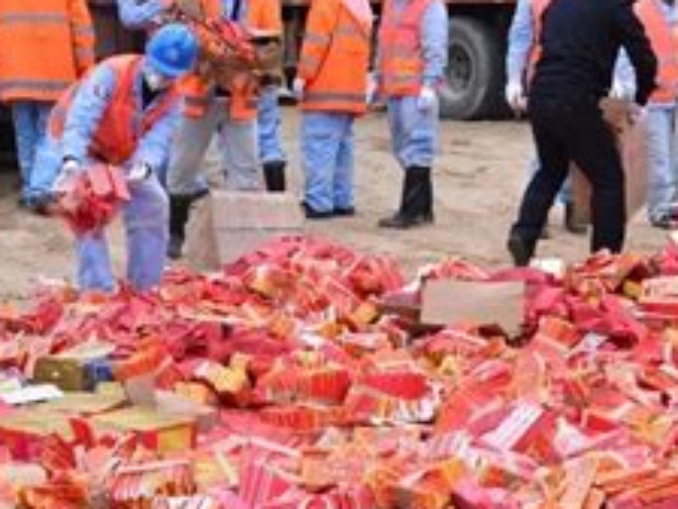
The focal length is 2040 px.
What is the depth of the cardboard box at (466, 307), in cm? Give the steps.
Opposite edges: (418, 306), (526, 308)
True size ≈ 38.6 cm
Size in the image = √((526 - 418)² + (308 - 306)²) = 108 px
Depth = focal length · true size / size in the image = 2040 · 38.6 / 108 = 729.1 cm
